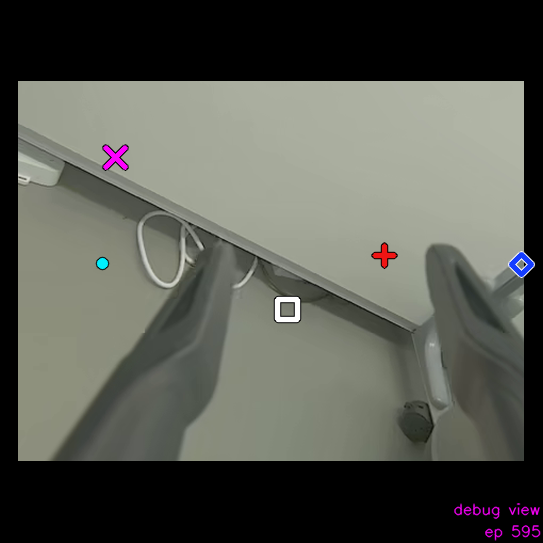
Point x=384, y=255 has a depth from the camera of 0.836 metres.
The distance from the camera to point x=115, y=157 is 0.754 metres.
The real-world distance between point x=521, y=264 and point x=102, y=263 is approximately 0.651 metres.
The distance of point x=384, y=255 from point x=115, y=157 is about 0.432 metres.
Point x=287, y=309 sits 0.901 metres from the camera.
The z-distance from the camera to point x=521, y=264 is 0.822 metres.
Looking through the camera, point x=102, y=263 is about 0.763 metres away.
